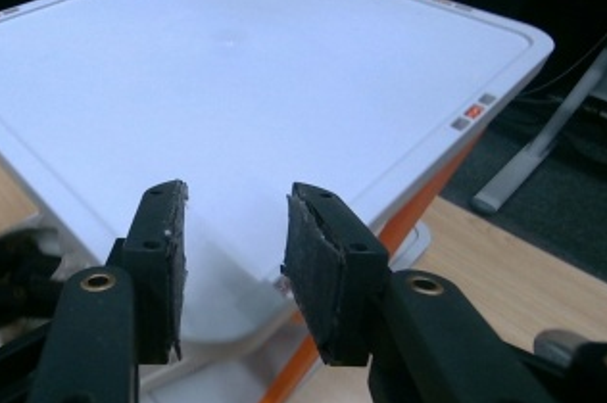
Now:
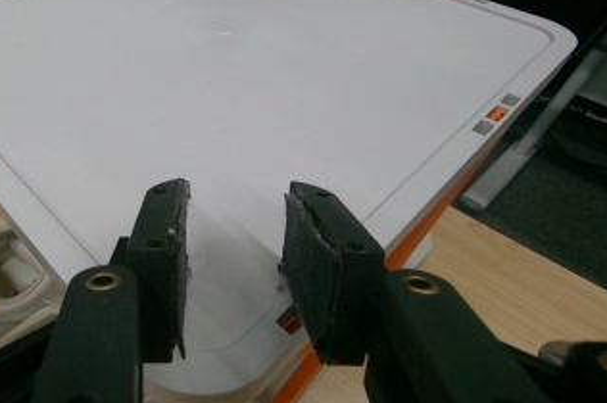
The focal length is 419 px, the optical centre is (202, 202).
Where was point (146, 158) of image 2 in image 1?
[159, 154]
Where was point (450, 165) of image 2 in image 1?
[427, 157]
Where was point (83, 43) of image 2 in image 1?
[102, 55]
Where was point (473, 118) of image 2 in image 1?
[452, 115]
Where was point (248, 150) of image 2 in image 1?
[248, 146]
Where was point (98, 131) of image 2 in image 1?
[117, 132]
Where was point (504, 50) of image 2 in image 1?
[485, 54]
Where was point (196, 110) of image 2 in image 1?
[203, 112]
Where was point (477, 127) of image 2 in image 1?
[455, 124]
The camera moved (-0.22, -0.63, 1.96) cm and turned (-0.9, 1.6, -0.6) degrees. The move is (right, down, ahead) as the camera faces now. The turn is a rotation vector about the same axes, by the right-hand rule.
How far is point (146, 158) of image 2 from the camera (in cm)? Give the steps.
Same point in image 1: (159, 154)
Lens distortion: small
Without the rotation = (159, 154) rotated by (0.9, -1.6, 0.6) degrees = (148, 147)
Disparity in y = 147 - 158 = -11 px
Pixels from centre = 147 - 202 = -55 px
Depth = (focal length × move down - pixels from centre × move ahead) / disparity = (419 × (-0.63) - (-55) × 1.96) / (-11) = (-263.97 - (-107.8)) / (-11) = -156.17 / (-11) = 14.2 cm
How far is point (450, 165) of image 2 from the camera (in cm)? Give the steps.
Same point in image 1: (427, 157)
Lens distortion: small
Without the rotation = (427, 157) rotated by (0.9, -1.6, 0.6) degrees = (413, 153)
Disparity in x = 413 - 450 = -37 px
Pixels from centre = 413 - 202 = 211 px
Depth = (focal length × move right - pixels from centre × move ahead) / disparity = (419 × (-0.22) - 211 × 1.96) / (-37) = (-92.18 - 413.56) / (-37) = -505.74 / (-37) = 13.7 cm
